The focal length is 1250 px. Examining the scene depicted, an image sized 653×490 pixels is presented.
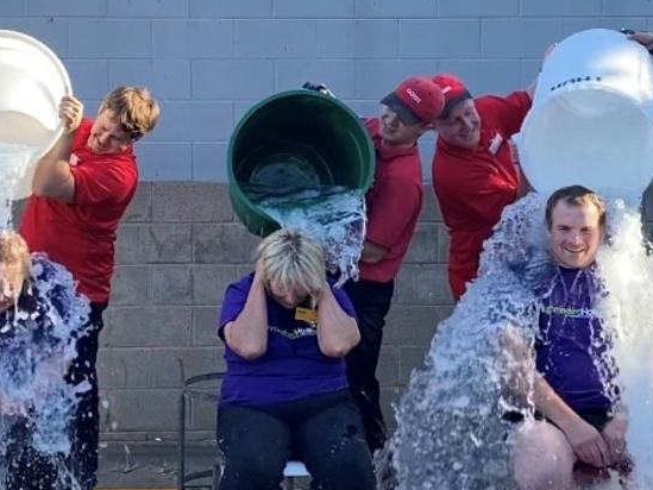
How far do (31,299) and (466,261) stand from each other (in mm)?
1690

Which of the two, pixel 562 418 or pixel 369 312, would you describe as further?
pixel 369 312

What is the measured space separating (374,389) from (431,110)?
3.60 feet

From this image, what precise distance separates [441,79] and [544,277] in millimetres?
967

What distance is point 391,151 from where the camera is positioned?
464 centimetres

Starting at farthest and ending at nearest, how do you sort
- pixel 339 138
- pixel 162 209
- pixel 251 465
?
pixel 162 209 > pixel 339 138 > pixel 251 465

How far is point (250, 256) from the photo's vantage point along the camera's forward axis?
5689 millimetres

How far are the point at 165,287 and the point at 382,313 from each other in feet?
4.25

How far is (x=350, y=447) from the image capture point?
3.88m

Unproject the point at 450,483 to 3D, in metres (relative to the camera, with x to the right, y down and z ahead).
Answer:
(0.42, 0.81, 4.32)

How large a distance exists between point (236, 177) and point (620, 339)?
1407mm

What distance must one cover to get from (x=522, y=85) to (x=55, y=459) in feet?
9.12

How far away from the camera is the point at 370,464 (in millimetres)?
3900

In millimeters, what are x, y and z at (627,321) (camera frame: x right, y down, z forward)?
(976, 248, 4113)

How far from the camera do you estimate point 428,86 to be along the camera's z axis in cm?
452

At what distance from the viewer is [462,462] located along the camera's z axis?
422 centimetres

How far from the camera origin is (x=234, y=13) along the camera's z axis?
5.60 m

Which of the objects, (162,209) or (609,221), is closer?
(609,221)

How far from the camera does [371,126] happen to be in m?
4.78

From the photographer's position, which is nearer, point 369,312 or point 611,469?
point 611,469

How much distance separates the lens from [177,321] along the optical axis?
18.7 feet

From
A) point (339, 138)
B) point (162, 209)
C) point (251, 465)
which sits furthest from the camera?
point (162, 209)

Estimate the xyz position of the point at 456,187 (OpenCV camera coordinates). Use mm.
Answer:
(484, -217, 4689)
